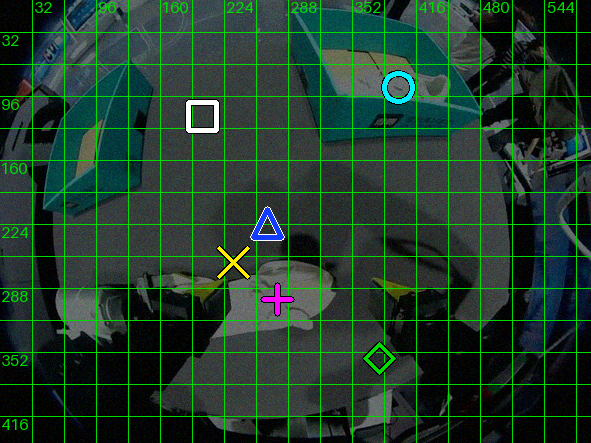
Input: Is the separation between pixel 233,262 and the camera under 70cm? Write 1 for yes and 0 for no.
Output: 1
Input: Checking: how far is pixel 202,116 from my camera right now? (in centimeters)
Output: approximately 34.6cm
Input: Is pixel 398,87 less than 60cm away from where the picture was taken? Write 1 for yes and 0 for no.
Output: 1
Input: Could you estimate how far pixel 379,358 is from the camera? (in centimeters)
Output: approximately 30.9cm
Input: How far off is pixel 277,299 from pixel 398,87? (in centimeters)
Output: approximately 41.0cm
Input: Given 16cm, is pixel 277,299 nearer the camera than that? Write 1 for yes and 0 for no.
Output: 0
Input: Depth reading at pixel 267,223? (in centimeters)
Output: approximately 33.1cm
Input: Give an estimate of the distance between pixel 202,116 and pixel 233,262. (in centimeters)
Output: approximately 30.9cm
